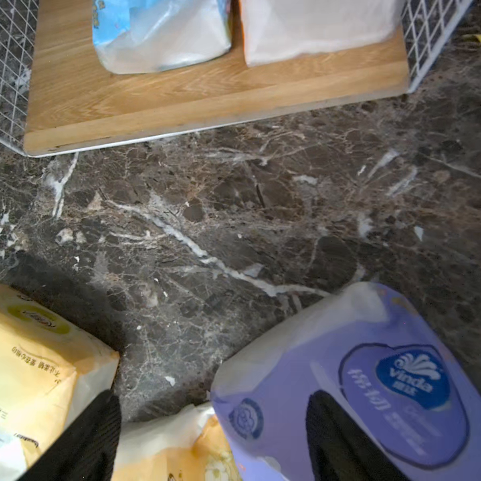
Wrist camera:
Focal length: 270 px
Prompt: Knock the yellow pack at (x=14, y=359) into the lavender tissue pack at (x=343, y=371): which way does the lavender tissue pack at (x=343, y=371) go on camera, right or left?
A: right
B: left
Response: A

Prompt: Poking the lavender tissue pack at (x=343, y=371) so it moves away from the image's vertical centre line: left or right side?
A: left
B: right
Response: A

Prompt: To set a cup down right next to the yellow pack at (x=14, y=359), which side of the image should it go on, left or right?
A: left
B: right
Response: A

